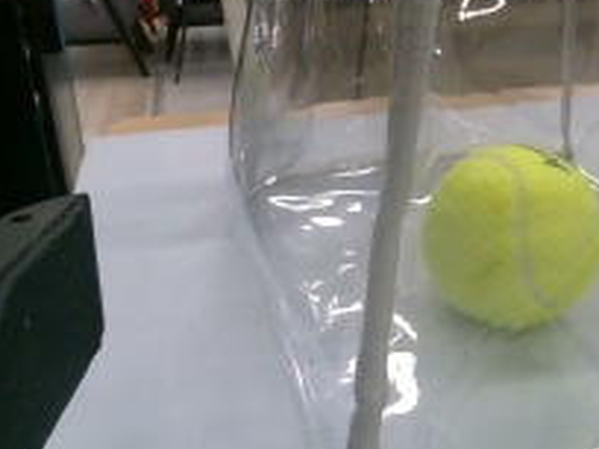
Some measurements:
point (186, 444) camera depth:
20 cm
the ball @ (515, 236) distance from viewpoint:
22 cm
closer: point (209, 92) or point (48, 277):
Point (48, 277)
